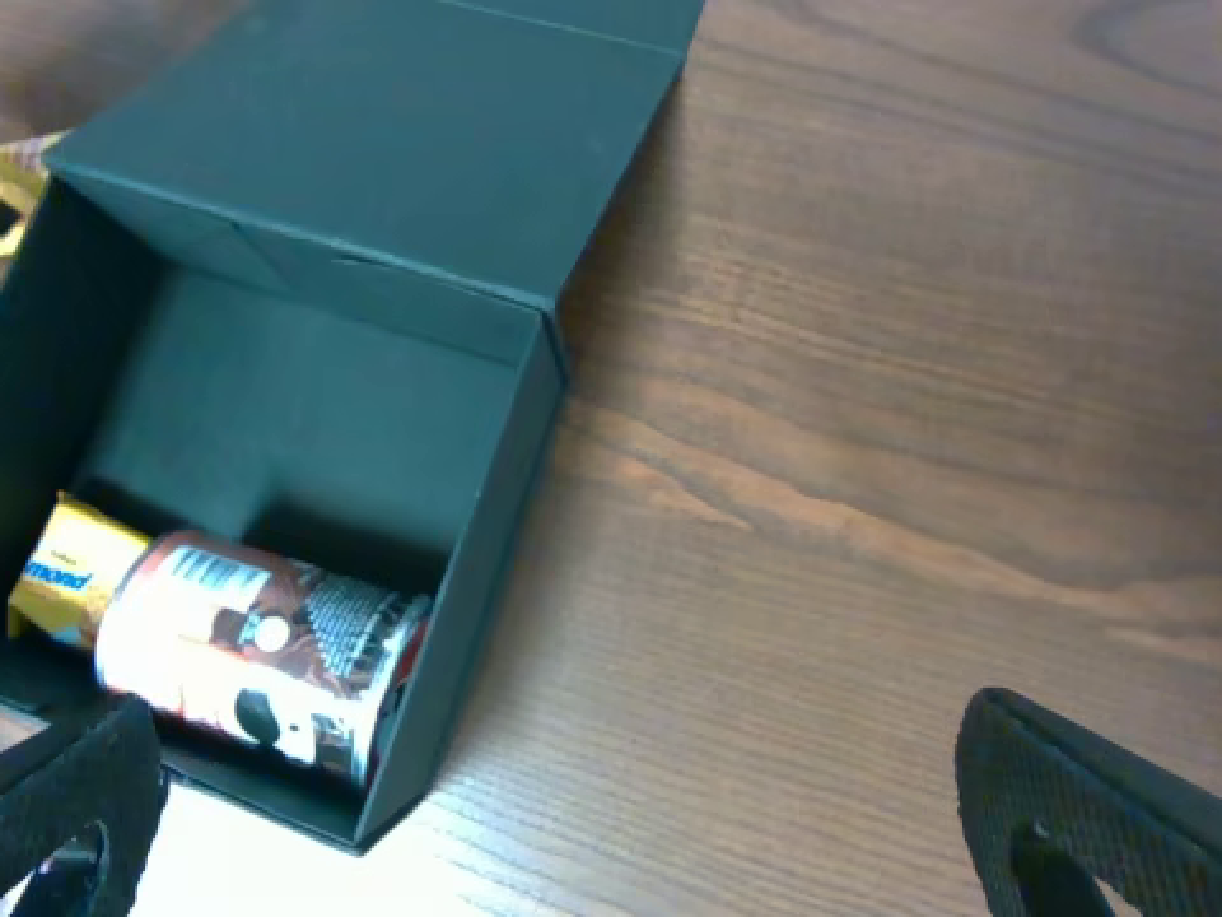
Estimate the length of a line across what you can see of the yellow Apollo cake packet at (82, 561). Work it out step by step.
Actual span ≈ 4.8 cm
Endpoints: (48, 632), (104, 518)
Span in the image = √((104 - 48)² + (632 - 518)²) = 127 px
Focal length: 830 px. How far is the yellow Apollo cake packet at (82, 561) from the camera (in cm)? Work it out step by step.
Depth = focal length · actual span / span in the image = 830 · 4.8 / 127 = 31.4 cm
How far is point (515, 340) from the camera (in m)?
0.313
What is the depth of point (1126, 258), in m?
0.340
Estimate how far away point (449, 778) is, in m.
0.322
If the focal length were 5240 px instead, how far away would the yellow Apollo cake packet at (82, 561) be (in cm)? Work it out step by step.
Depth = focal length · actual span / span in the image = 5240 · 4.8 / 127 = 198.0 cm
